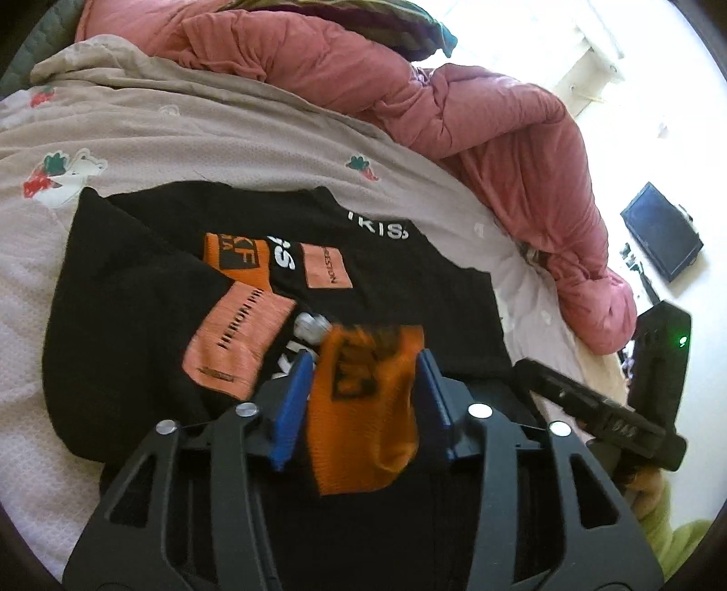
The distance between the camera and the spot at pixel (226, 328) comes out to 13.9 centimetres.
The range offset of the spot at pixel (153, 247) beyond the spot at pixel (125, 299) is 3.2 centimetres.
Between the spot at pixel (569, 209) and the spot at pixel (449, 397), the one closer to the camera is the spot at pixel (449, 397).
In camera coordinates, the spot at pixel (473, 238) has a depth of 50.7 centimetres.
The segment joining the spot at pixel (449, 397) and the spot at pixel (226, 328) has a length of 11.7 centimetres.
The spot at pixel (403, 498) has a depth from the camera of 13.6 centimetres.
Measured point to point, the spot at pixel (125, 299) and the spot at pixel (569, 209) are 72.6 centimetres apart.
